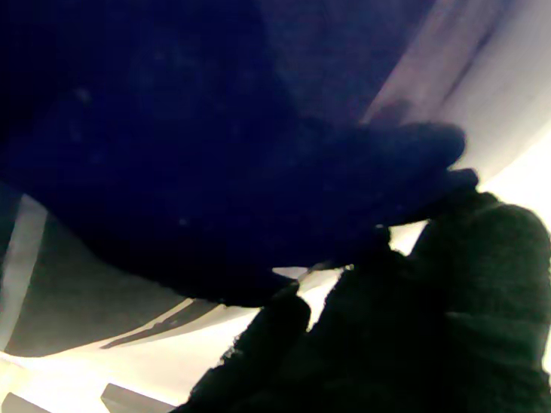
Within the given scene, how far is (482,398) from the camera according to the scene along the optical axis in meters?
0.09

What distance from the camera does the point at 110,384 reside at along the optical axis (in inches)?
19.91

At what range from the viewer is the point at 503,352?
9.3 cm

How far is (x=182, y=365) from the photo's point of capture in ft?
1.17

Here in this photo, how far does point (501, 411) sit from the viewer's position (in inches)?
3.51

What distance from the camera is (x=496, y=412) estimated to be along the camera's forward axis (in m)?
0.09
